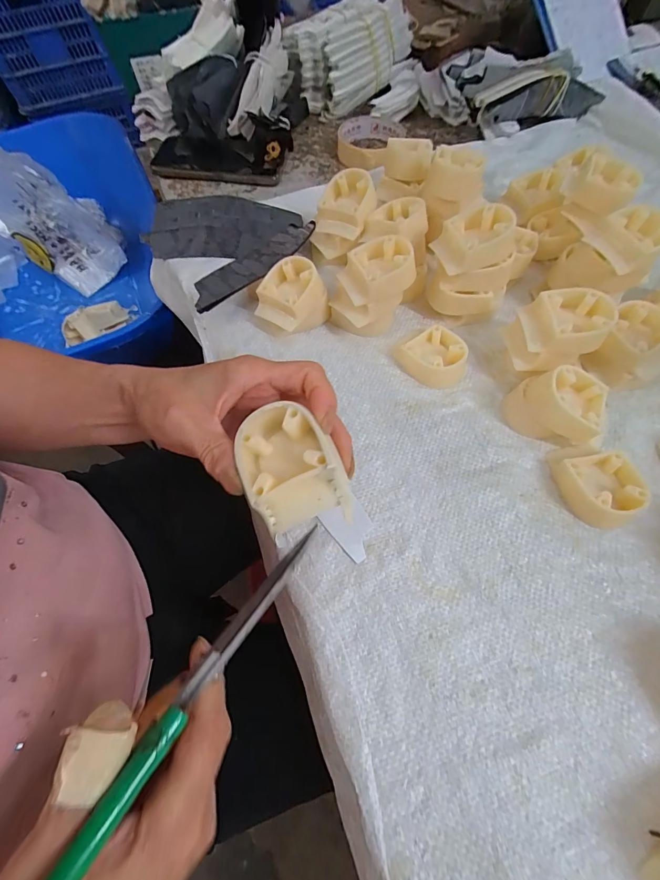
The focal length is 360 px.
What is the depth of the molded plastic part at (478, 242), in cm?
30.0
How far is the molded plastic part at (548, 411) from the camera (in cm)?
28.0
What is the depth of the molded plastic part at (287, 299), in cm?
33.0
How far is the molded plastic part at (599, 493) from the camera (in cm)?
26.3
